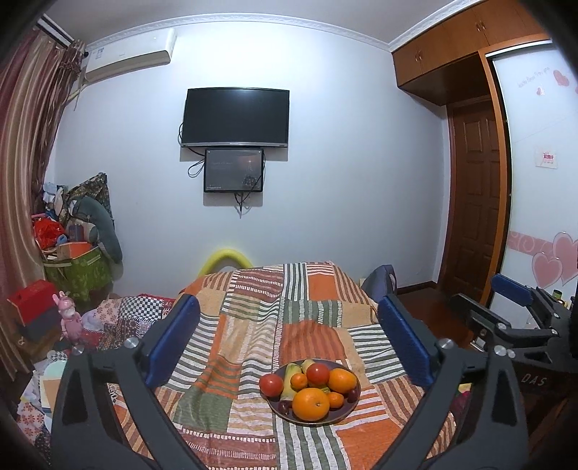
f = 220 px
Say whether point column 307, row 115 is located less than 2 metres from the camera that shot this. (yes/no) yes
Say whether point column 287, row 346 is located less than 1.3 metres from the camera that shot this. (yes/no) yes
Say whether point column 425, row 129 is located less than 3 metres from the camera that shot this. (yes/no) yes
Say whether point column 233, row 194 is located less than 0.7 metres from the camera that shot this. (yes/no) no
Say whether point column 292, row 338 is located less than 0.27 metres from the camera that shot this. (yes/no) no
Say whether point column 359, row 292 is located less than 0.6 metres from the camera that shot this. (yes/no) no
